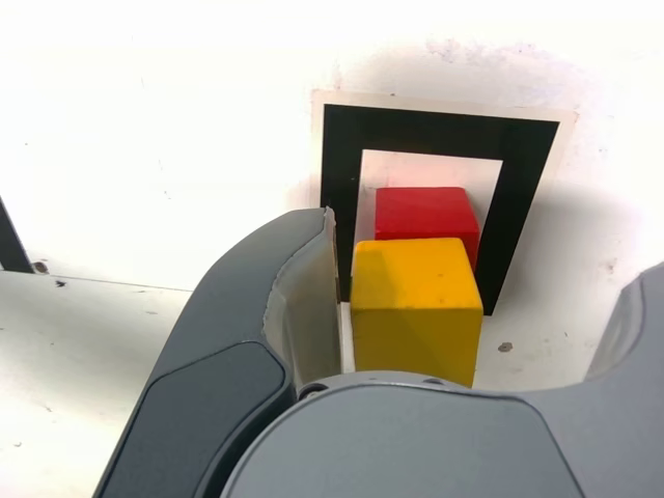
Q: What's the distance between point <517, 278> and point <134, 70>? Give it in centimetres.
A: 20.5 cm.
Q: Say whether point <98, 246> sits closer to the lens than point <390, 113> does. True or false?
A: False.
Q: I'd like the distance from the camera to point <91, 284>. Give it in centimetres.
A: 23.9 cm.
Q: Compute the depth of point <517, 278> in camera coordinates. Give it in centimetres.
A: 20.8 cm.
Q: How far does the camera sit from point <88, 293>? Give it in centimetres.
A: 24.3 cm.
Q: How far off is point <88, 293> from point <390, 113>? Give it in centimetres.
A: 20.4 cm.
